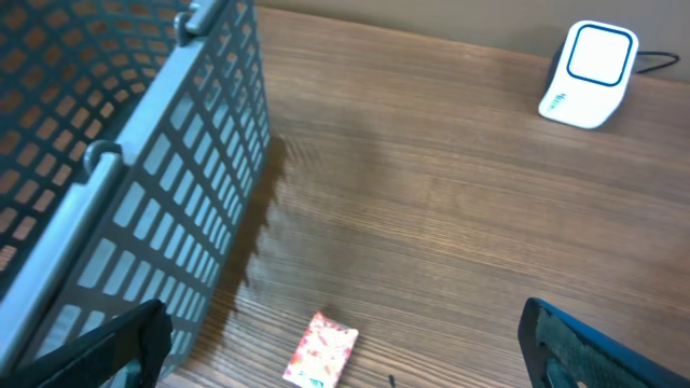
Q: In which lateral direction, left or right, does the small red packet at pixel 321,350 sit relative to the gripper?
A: Should be left.
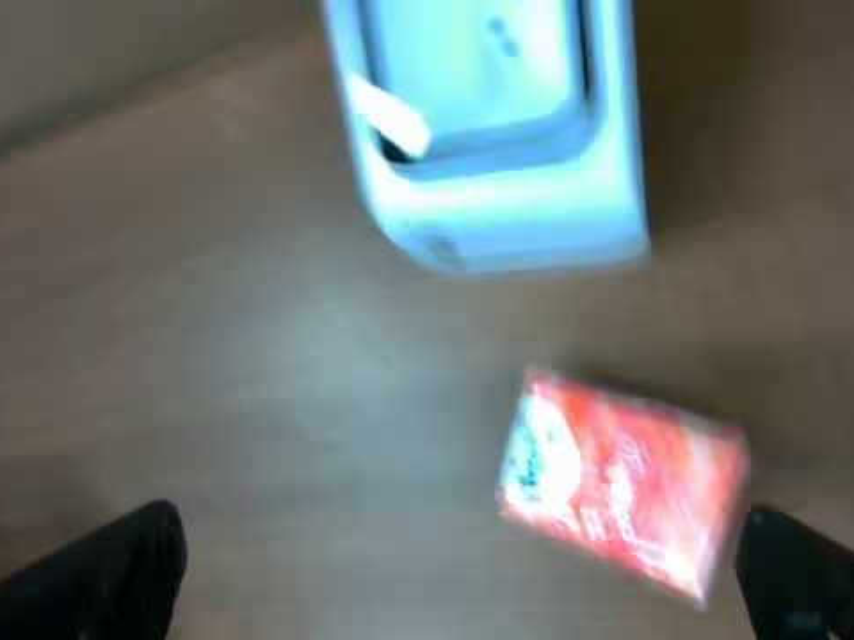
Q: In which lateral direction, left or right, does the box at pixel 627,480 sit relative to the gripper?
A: Should be right.
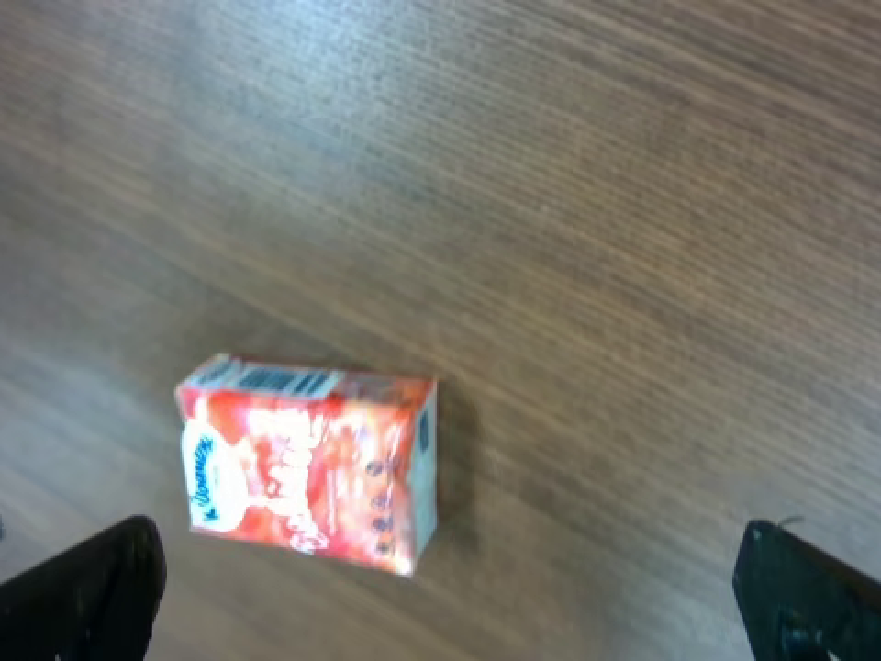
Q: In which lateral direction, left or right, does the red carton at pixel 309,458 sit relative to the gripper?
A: Should be left.
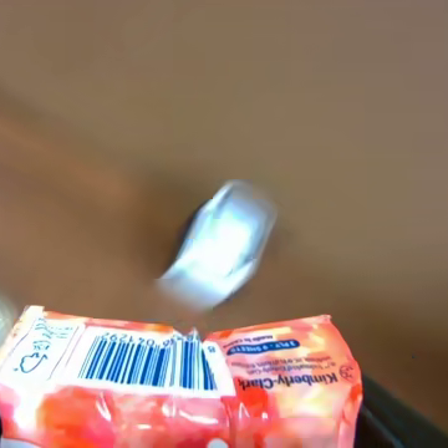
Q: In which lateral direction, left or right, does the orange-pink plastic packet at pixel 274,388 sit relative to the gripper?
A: Should be right.
